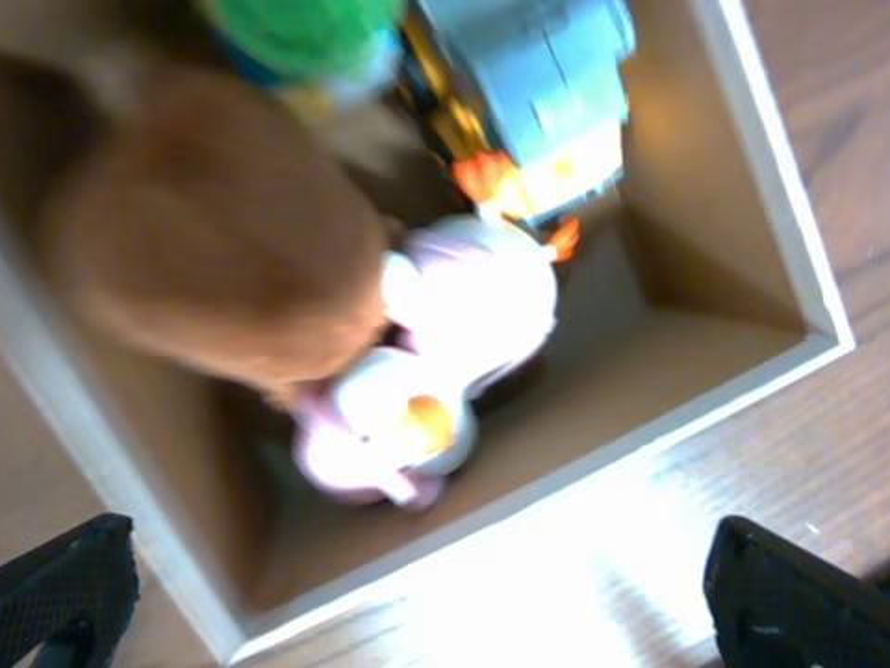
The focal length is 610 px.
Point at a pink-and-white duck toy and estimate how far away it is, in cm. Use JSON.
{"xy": [384, 435], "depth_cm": 17.8}
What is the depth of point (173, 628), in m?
0.271
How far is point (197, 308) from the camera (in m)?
0.154
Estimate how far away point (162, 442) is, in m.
0.171
